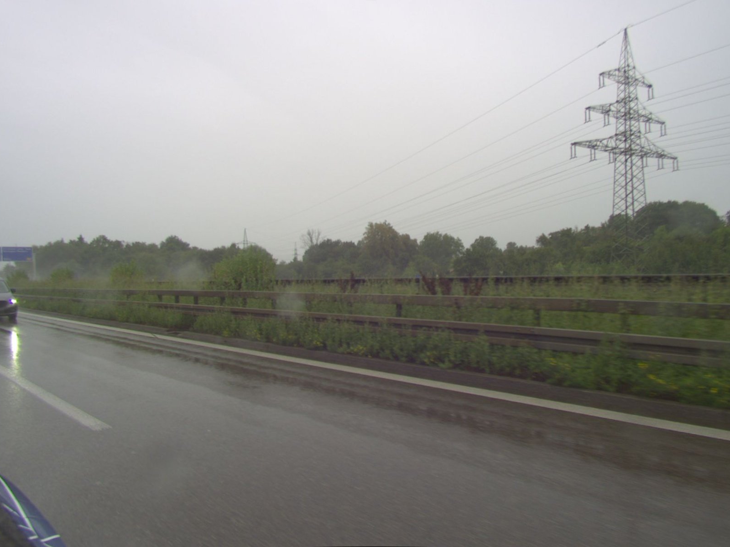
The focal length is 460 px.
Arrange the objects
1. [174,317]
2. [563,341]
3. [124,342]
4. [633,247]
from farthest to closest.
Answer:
1. [633,247]
2. [124,342]
3. [174,317]
4. [563,341]

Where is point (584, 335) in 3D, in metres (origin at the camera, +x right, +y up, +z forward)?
(2.95, -0.81, 6.06)

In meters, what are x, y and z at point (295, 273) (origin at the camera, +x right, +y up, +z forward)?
(-2.18, -0.01, 14.32)

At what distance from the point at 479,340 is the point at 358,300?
2.91 metres

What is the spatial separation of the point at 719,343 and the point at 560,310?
7.26ft

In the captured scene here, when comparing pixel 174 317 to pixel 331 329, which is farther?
pixel 174 317

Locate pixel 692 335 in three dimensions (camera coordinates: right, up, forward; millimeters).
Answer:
(3938, -719, 5386)

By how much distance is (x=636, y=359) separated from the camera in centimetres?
561

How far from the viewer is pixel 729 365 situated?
496 cm

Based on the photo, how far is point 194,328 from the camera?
1273 centimetres

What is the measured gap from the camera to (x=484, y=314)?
7.44 m

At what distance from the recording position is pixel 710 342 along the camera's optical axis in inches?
202

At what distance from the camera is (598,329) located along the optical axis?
613 centimetres

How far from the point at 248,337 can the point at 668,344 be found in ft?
28.5

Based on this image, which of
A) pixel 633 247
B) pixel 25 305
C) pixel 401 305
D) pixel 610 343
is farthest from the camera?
pixel 633 247

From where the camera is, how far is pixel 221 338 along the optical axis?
11.4 metres

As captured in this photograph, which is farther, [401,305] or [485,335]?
[401,305]

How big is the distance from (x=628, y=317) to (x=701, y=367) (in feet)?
3.16

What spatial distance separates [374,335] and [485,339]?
2.37m

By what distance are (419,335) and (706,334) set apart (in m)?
4.03

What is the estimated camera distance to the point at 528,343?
6.62 meters

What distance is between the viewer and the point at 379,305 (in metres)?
8.92
